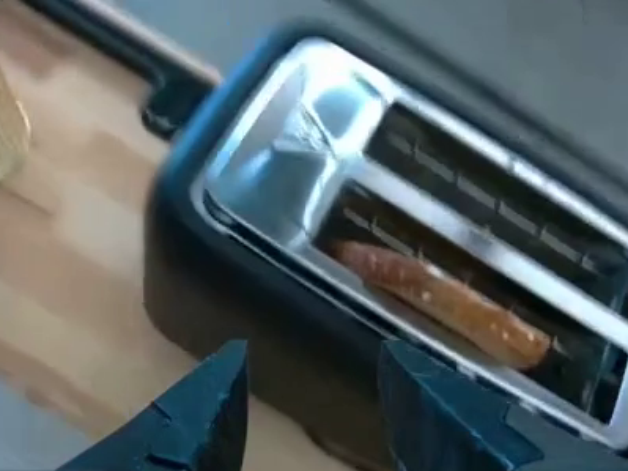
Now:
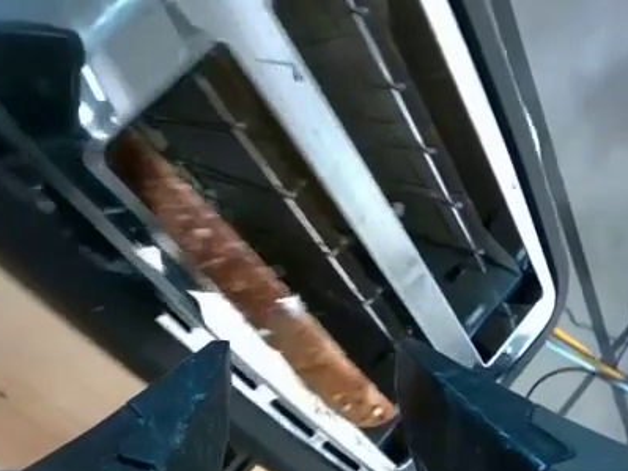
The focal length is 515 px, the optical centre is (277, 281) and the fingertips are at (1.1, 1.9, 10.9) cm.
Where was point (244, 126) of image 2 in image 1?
[376, 222]
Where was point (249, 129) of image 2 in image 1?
[379, 223]
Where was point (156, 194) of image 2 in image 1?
[346, 256]
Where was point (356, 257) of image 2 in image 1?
[485, 280]
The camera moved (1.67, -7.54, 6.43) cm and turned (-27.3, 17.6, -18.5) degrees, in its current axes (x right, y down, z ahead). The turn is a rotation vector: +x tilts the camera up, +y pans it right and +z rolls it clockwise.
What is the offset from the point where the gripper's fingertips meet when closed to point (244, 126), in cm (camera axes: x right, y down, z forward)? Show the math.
Same point in image 1: (376, 222)
Lens distortion: small
With the camera's turn undone = (376, 222) rotated by (27.3, -17.6, 18.5) degrees = (280, -41)
Parallax in y = -41 - 126 = -167 px
Pixels from centre = -41 - 281 = -322 px
Depth = (focal length * move down - pixels from centre * move ahead) / parallax = (515 * (-7.54) - (-322) * 6.43) / (-167) = (-3883.1 - (-2070.46)) / (-167) = -1812.64 / (-167) = 10.9 cm
Right of the camera = (x - centre x) * depth / focal length = (244 - 277) * 10.9 / 515 = -0.7 cm
Down from the camera = (y - centre y) * depth / focal length = (126 - 281) * 10.9 / 515 = -3.3 cm
Offset = (right, down, depth) - fingertips = (-0.7, -3.3, 10.9) - (1.1, 1.9, 10.9) = (-1.8, -5.2, 0.0) cm
Between the fingers? no
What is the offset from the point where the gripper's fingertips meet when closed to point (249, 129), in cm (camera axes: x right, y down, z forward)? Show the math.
Same point in image 1: (379, 223)
Lens distortion: small
With the camera's turn undone = (379, 223) rotated by (27.3, -17.6, 18.5) degrees = (282, -38)
Parallax in y = -38 - 129 = -167 px
Pixels from centre = -38 - 281 = -319 px
Depth = (focal length * move down - pixels from centre * move ahead) / parallax = (515 * (-7.54) - (-319) * 6.43) / (-167) = (-3883.1 - (-2051.17)) / (-167) = -1831.93 / (-167) = 11.0 cm
Right of the camera = (x - centre x) * depth / focal length = (249 - 277) * 11.0 / 515 = -0.6 cm
Down from the camera = (y - centre y) * depth / focal length = (129 - 281) * 11.0 / 515 = -3.2 cm
Offset = (right, down, depth) - fingertips = (-0.6, -3.2, 11.0) - (1.1, 1.9, 10.9) = (-1.7, -5.1, 0.1) cm
Between the fingers? no
